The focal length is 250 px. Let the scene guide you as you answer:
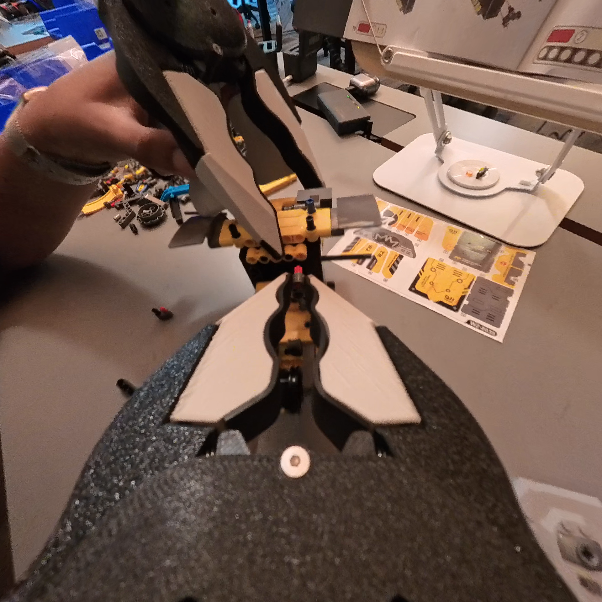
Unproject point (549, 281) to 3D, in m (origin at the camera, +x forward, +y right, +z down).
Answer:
(0.258, 0.254, -0.020)

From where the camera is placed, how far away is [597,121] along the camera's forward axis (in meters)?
0.179

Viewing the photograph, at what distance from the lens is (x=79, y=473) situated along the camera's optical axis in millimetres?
205

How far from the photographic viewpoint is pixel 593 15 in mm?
158

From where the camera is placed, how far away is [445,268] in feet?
0.913

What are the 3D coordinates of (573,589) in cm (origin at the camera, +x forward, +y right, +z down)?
(12.6, 13.6, 14.4)

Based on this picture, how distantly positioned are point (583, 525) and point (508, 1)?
34.1cm

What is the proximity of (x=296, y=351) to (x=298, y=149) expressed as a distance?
0.455 feet

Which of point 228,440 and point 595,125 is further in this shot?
point 595,125

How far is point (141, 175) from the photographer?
41.7 cm

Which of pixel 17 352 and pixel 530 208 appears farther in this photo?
pixel 530 208

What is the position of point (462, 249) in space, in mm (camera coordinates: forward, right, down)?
(290, 185, -60)

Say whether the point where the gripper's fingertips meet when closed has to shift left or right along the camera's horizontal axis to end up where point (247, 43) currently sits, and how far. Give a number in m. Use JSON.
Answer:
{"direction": "left", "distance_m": 0.033}

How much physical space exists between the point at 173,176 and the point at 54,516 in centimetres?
42.1

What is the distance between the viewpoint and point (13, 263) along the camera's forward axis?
0.977 feet

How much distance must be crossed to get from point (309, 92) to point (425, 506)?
2.314 ft

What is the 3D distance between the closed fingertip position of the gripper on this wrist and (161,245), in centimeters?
27.1

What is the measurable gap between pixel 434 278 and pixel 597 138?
7.120ft

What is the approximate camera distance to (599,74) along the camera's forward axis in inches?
6.45

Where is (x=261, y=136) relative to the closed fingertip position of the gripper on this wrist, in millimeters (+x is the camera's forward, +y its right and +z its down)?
(34, -29, -107)

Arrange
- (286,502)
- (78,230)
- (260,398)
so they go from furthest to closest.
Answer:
(78,230), (260,398), (286,502)

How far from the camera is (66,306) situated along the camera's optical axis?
299 millimetres

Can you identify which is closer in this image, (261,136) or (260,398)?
(260,398)

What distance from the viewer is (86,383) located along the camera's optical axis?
24.5 cm

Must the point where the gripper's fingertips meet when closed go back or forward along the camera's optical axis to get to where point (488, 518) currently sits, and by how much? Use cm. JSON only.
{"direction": "back", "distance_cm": 10.5}

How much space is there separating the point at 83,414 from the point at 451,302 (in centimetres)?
36.6

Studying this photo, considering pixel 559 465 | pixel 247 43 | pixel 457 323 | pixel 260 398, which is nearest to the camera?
pixel 260 398
